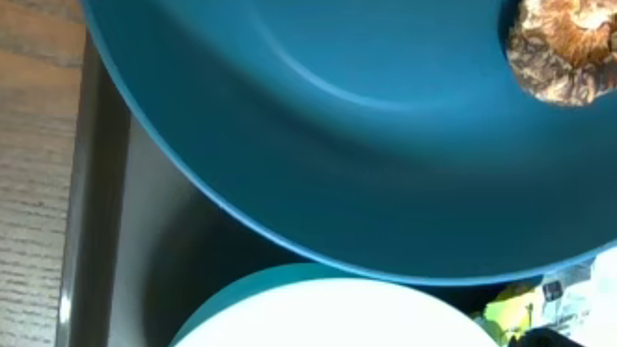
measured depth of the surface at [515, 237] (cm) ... 17.4
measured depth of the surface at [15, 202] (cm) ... 18.7
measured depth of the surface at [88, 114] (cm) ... 18.6
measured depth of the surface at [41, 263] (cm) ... 19.2
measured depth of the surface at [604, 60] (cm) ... 19.1
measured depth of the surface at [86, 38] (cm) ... 18.1
